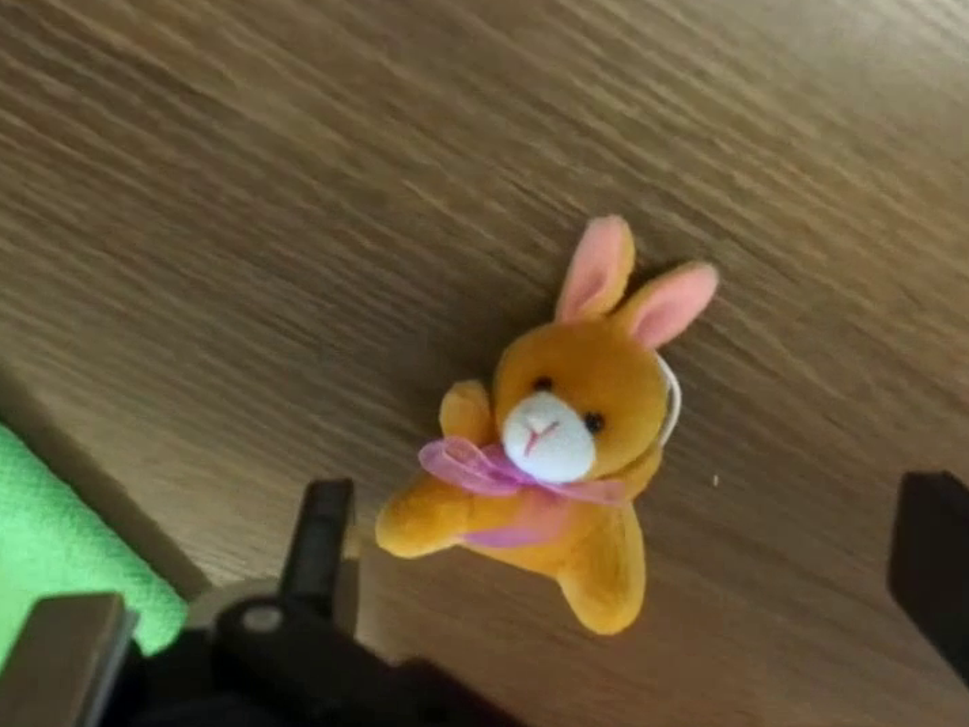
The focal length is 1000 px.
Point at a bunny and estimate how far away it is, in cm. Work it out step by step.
Location: (566, 434)
Opposite edges: (509, 563), (633, 242)
Size in the image = √((633 - 509)² + (563 - 242)²) = 344 px
Physical size ≈ 7.4 cm
Depth = focal length · physical size / size in the image = 1000 · 7.4 / 344 = 21.5 cm
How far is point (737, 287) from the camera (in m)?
0.23
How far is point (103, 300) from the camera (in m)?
0.22
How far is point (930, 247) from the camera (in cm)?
22.4
